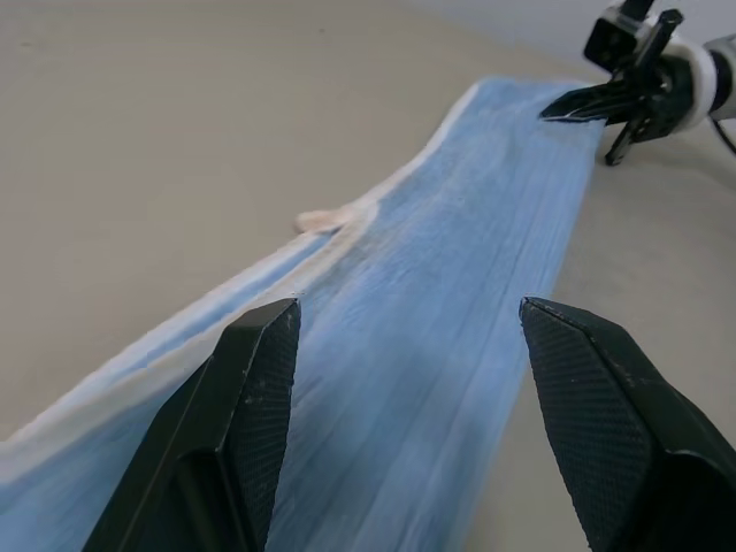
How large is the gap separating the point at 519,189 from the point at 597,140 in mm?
140

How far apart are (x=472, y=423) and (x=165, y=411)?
0.10 m

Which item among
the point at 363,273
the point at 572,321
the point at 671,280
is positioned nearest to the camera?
the point at 572,321

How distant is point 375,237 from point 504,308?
64mm

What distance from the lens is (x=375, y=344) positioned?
0.520 ft

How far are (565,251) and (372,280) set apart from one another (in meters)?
0.12

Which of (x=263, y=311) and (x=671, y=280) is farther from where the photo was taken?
(x=671, y=280)

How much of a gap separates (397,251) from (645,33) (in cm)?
28.5

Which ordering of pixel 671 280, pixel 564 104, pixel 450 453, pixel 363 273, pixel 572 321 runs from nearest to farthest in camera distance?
pixel 572 321 < pixel 450 453 < pixel 363 273 < pixel 671 280 < pixel 564 104

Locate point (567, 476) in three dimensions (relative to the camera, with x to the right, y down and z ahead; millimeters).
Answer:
(36, 36, 81)

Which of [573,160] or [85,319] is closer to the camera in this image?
[85,319]

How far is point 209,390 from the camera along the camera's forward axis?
6.7 centimetres

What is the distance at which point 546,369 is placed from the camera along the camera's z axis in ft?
0.30

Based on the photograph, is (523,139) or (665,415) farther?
(523,139)

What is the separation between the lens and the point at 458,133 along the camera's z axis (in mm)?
320

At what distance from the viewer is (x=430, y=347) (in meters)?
0.16

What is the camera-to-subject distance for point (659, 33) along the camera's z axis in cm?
31.3

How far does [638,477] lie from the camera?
0.06 m

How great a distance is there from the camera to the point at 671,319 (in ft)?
0.73

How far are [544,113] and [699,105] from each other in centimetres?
11.0

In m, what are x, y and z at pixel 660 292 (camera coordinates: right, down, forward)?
(0.155, 0.008, 0.238)

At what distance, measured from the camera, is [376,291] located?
0.581 feet

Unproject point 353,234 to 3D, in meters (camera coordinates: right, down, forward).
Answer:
(-0.006, -0.020, 0.203)
